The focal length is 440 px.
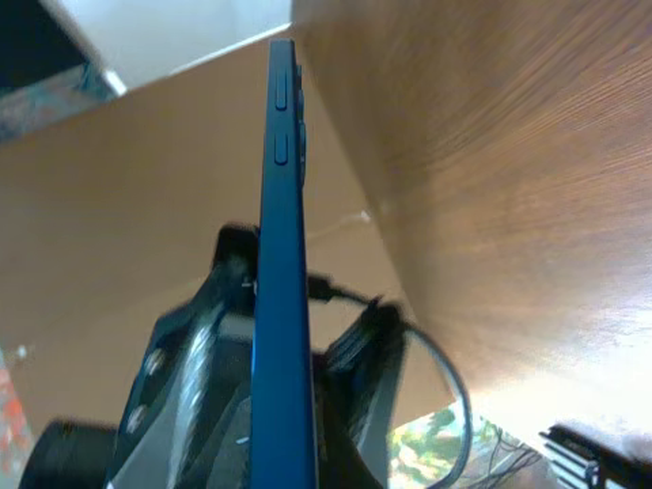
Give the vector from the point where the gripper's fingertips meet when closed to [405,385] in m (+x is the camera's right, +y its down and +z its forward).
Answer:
(0.158, 0.236, 0.767)

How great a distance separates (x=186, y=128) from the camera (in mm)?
838

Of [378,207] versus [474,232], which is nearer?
[474,232]

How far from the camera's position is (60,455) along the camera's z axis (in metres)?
0.20

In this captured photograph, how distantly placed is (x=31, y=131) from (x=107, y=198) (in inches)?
8.03

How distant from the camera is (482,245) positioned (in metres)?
0.51

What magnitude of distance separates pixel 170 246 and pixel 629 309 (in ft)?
2.34

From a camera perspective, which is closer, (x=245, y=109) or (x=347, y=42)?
(x=347, y=42)

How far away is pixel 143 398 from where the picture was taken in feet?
0.52

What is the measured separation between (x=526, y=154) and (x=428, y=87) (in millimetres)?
152

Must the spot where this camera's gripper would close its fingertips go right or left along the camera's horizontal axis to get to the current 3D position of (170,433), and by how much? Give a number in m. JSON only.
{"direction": "left", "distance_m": 0.037}

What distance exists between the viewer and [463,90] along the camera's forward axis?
0.42 m

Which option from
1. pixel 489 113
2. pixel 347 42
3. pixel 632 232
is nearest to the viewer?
pixel 632 232

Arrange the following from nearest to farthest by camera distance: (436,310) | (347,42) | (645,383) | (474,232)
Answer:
(645,383) < (474,232) < (347,42) < (436,310)

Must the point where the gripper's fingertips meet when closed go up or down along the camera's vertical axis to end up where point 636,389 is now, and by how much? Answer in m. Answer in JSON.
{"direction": "down", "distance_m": 0.080}

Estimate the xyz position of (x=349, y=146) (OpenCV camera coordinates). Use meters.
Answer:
(0.043, -0.186, 0.838)

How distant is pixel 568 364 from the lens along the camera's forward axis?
0.44m

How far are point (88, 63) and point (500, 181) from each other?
28.92 inches

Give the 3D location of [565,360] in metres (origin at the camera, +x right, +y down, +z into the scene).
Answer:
(0.231, 0.113, 0.444)

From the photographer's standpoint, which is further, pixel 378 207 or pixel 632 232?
pixel 378 207

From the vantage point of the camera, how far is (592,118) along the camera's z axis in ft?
0.98

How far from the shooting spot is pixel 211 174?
83.8cm

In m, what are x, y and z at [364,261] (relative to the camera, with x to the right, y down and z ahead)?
(0.073, 0.033, 0.863)

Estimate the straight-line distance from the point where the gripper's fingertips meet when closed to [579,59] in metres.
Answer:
0.30

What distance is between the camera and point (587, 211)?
338mm

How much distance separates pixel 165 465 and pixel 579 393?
1.443 ft

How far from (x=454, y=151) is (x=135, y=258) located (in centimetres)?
61.7
